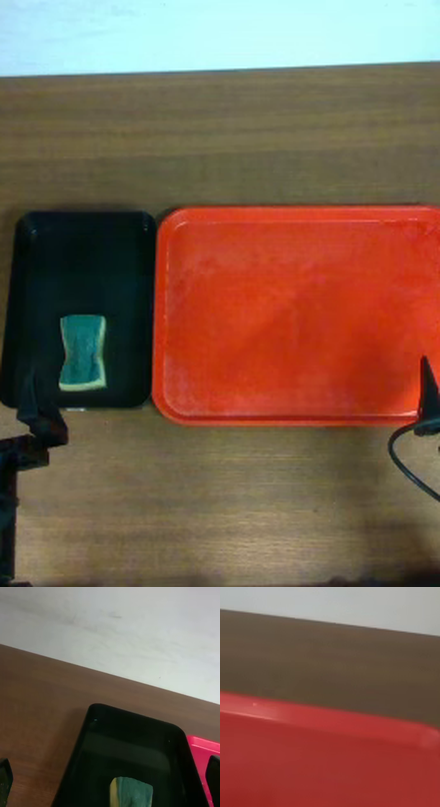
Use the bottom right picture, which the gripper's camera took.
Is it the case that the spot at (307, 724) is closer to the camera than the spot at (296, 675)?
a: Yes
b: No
a
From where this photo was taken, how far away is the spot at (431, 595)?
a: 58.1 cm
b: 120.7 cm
a
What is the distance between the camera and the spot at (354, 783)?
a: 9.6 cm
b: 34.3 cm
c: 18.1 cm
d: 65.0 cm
b
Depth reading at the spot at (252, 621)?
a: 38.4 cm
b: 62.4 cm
b
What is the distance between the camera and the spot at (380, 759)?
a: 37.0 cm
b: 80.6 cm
a
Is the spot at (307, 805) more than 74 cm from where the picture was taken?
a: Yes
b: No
b
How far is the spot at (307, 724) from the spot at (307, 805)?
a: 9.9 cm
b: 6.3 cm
a
